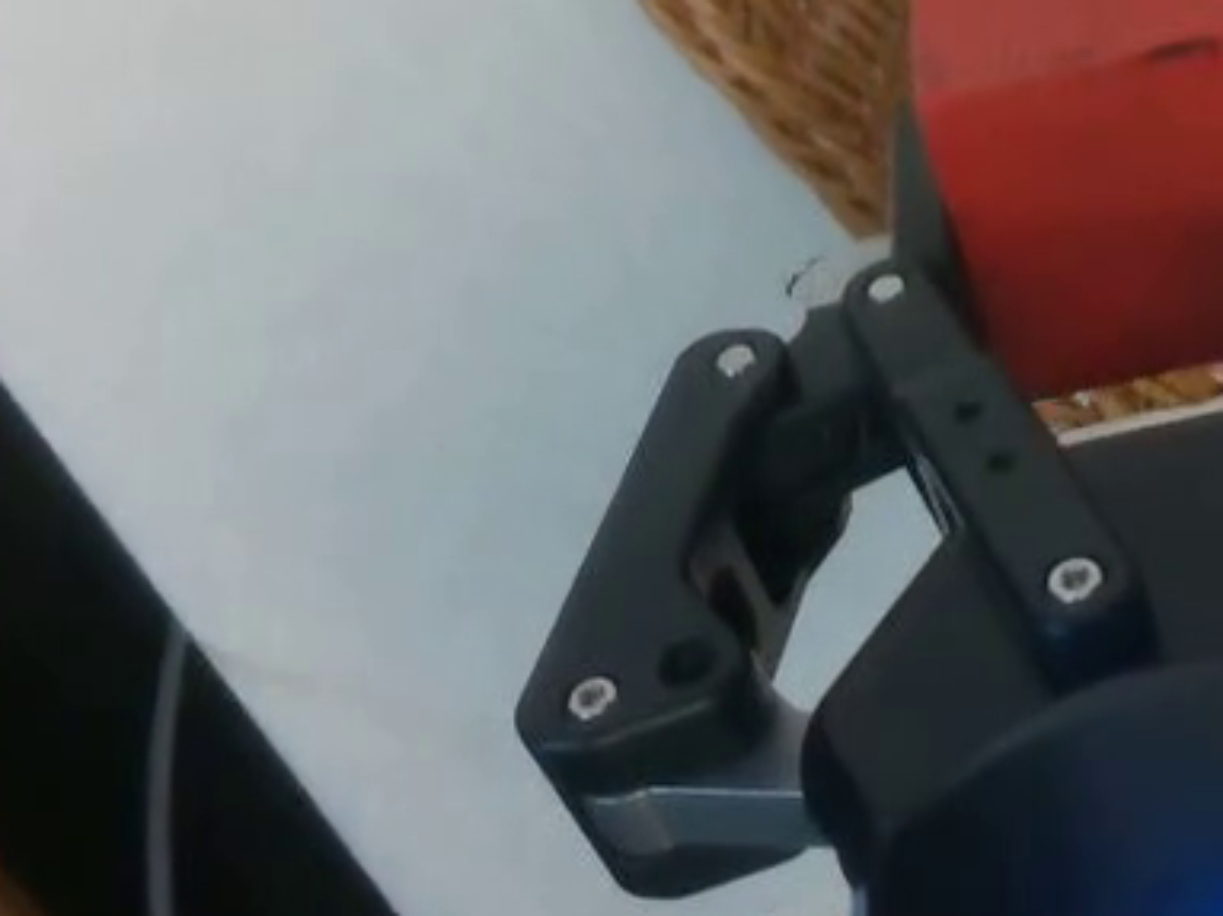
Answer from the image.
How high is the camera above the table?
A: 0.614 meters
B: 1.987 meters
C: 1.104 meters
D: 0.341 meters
D
